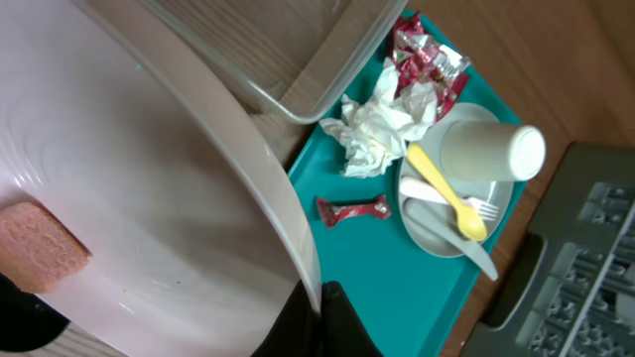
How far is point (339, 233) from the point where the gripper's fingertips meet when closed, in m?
0.26

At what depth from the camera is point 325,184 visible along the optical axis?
1.101ft

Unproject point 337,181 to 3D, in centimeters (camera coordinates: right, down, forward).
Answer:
(2.1, 0.3, 34.1)

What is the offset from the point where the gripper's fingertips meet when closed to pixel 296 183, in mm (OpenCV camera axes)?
(-21, -29, 228)

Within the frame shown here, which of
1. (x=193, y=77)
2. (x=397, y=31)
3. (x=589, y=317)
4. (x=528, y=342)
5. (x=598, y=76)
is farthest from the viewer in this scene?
(x=589, y=317)

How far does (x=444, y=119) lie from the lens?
380mm

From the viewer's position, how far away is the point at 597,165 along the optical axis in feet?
1.49

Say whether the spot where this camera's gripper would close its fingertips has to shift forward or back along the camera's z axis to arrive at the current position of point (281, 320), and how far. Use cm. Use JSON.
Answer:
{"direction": "back", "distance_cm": 2.8}

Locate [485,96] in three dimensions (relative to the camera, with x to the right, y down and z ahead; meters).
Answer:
(0.208, -0.103, 0.397)

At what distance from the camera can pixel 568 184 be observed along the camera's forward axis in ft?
1.54

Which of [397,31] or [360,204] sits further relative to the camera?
[360,204]

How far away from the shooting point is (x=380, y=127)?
0.28 metres

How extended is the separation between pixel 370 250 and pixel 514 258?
0.865 feet

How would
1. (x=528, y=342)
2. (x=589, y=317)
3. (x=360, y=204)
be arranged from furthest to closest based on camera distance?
1. (x=589, y=317)
2. (x=528, y=342)
3. (x=360, y=204)

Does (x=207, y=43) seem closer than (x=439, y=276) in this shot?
Yes

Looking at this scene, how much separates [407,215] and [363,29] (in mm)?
209

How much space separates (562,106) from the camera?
0.48m

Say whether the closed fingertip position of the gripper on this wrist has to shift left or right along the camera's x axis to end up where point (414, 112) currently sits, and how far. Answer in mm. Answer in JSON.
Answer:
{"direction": "right", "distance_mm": 97}

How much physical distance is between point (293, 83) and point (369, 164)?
10.7cm

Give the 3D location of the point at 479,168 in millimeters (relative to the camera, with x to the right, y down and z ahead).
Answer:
(177, -13, 351)

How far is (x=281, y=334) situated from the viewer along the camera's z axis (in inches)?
2.42

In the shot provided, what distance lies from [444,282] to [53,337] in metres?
0.41

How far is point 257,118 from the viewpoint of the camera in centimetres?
30.4

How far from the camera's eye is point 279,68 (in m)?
0.31

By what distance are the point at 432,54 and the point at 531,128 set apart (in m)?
0.12

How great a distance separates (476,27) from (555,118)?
0.20 meters

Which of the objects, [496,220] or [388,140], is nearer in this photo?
[388,140]
